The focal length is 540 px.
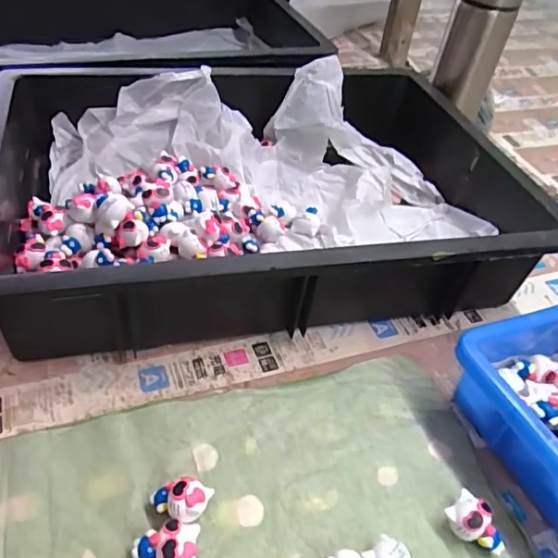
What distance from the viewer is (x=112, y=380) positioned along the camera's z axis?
377mm

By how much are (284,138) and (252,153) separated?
4.1 cm

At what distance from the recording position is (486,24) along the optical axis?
21.89 inches

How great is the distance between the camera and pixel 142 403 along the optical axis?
365 millimetres

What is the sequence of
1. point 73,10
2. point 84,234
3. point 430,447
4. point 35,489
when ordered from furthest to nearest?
1. point 73,10
2. point 84,234
3. point 430,447
4. point 35,489

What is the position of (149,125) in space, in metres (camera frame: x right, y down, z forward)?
(-0.137, -0.162, 0.553)

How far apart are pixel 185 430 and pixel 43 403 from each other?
0.097 metres

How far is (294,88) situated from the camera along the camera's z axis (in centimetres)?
56.9

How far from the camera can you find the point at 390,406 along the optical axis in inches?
15.40

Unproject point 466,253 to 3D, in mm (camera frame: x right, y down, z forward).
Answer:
(133, -19, 388)

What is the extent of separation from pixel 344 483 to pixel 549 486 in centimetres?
12.2

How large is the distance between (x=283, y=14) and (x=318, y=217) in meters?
0.475

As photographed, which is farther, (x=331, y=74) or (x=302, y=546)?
(x=331, y=74)

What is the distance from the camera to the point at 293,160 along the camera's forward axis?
0.589 meters

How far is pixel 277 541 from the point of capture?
0.313 m

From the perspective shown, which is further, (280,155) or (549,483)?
(280,155)

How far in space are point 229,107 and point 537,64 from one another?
65.3cm

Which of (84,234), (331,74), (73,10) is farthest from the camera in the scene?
(73,10)

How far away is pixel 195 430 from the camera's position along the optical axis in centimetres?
35.5

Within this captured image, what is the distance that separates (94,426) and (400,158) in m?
0.420

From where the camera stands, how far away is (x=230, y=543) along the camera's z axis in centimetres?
31.0

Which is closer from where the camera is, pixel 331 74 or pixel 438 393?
pixel 438 393

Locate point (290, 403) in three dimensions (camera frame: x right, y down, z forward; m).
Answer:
(0.008, 0.088, 0.382)
